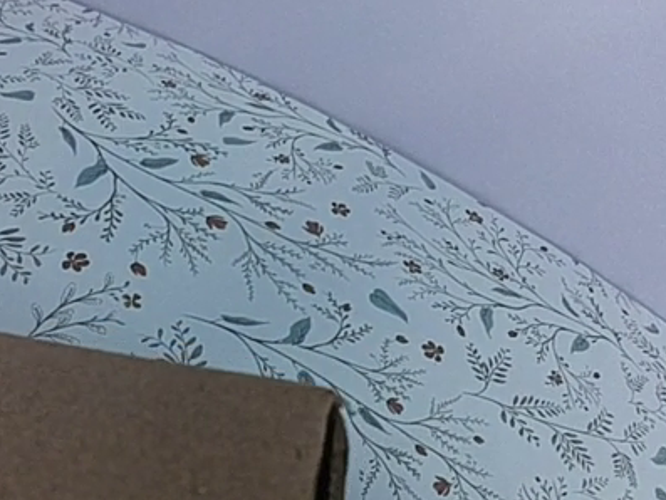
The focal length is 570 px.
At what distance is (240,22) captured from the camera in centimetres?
56.3

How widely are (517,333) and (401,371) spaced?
12.4cm

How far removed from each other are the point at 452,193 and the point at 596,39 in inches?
7.97

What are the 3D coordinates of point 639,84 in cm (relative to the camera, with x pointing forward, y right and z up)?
(44.8, 27.4, 15.1)

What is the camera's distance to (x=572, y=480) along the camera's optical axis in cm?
33.2

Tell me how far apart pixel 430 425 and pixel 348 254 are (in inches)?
5.63

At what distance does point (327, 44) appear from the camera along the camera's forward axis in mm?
543

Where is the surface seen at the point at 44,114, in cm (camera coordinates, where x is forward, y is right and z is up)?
(41.9, -23.3, 11.5)

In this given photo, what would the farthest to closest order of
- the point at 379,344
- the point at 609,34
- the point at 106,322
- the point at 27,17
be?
the point at 27,17, the point at 609,34, the point at 379,344, the point at 106,322

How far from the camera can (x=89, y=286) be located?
1.020 feet

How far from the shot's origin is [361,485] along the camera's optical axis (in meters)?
0.28

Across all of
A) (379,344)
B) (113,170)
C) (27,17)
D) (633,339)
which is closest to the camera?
(379,344)

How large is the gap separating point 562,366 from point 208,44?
473mm

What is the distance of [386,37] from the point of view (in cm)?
51.8

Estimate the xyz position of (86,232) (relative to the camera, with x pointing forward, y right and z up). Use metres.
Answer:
(0.341, -0.156, 0.013)

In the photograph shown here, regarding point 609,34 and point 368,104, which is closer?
point 609,34

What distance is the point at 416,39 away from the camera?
1.669 feet

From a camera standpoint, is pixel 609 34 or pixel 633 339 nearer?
pixel 609 34

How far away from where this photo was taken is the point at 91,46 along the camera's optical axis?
530 mm

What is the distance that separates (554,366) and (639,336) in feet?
0.49

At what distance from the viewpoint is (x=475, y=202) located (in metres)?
0.55

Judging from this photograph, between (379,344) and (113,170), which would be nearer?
(379,344)

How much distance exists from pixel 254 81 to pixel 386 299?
303 mm
